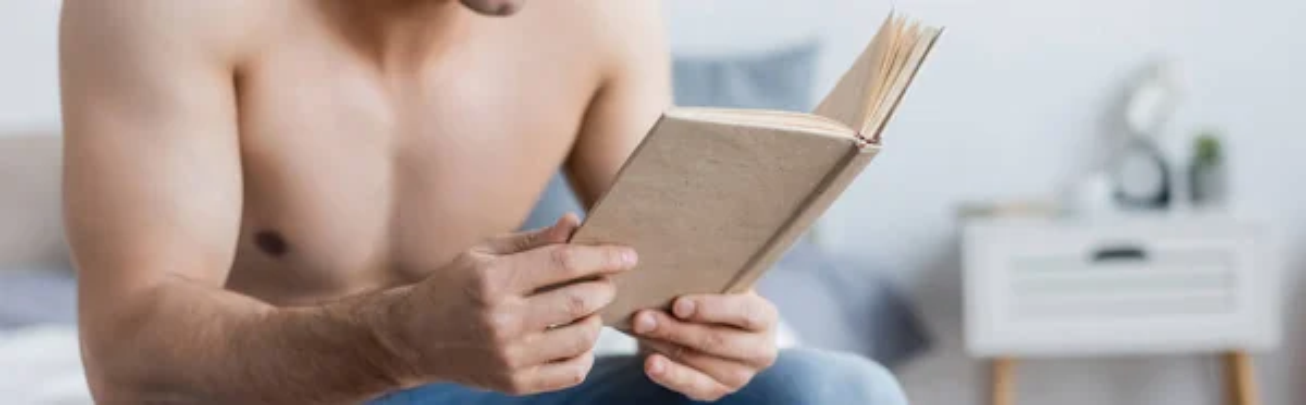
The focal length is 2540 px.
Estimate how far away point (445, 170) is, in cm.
219.8
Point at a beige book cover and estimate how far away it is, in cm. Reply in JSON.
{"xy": [745, 179], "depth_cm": 160.4}
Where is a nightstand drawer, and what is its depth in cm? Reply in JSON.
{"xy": [1117, 288], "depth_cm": 351.7}
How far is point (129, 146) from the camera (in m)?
1.871
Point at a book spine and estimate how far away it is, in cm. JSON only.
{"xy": [806, 214], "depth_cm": 165.8}
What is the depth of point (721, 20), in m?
3.941
